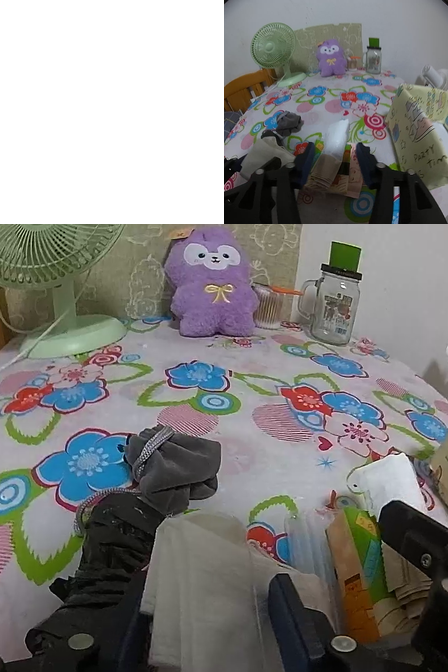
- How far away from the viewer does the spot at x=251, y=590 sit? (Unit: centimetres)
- Approximately 10.2 centimeters.
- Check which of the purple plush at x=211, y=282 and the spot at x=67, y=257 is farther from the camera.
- The purple plush at x=211, y=282.
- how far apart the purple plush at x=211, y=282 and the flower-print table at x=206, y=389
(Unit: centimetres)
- Approximately 22.9 centimeters.
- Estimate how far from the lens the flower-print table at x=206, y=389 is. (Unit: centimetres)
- Approximately 34.1 centimeters.
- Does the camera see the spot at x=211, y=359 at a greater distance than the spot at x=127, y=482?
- Yes.
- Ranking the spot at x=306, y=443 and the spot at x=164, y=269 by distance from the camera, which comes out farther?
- The spot at x=164, y=269.
